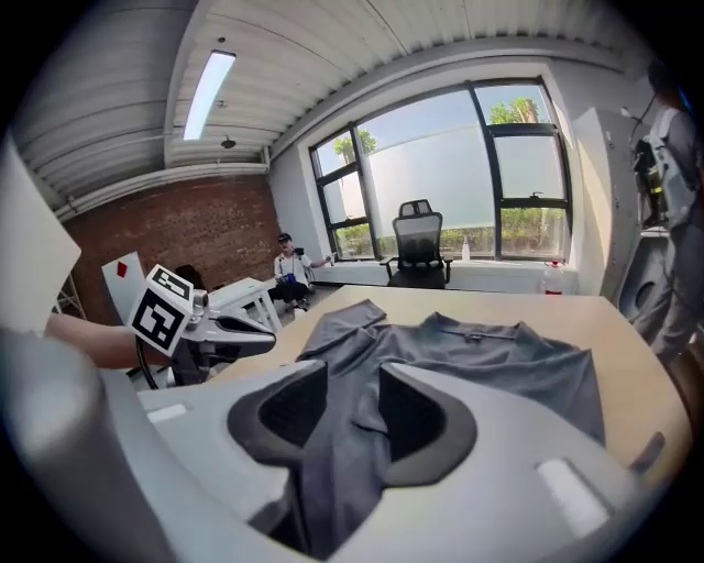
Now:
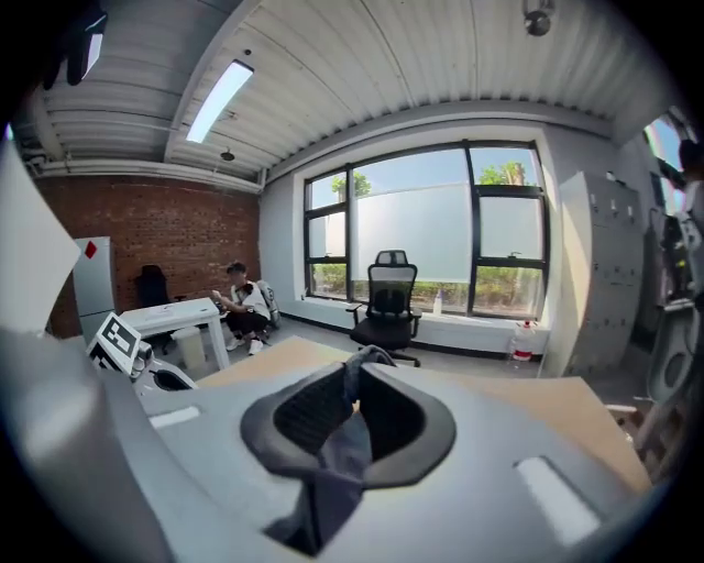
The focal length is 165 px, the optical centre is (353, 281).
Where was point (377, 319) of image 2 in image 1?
[410, 271]
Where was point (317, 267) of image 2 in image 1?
[339, 233]
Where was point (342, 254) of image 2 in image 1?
[363, 214]
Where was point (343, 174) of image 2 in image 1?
[347, 133]
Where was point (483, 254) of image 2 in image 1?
[505, 195]
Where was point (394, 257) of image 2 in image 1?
[417, 208]
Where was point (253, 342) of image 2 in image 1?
[295, 310]
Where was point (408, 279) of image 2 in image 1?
[434, 228]
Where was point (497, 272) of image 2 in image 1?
[522, 214]
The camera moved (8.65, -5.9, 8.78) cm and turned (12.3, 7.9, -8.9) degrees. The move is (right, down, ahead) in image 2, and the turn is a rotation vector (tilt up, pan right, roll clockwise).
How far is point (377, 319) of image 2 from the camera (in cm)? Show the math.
In image 1: (410, 271)
Lens distortion: small
With the camera's turn undone = (410, 271) rotated by (-12.3, -7.9, 8.9) degrees = (384, 313)
Disparity in x = 384 − 377 = 7 px, too small to triangulate
Estimated depth ≈ 166.8 cm
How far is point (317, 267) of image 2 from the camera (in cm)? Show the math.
In image 1: (339, 233)
Lens distortion: small
With the camera's turn undone = (339, 233) rotated by (-12.3, -7.9, 8.9) degrees = (321, 266)
Disparity in x = 321 − 317 = 4 px, too small to triangulate
Estimated depth ≈ 289.6 cm
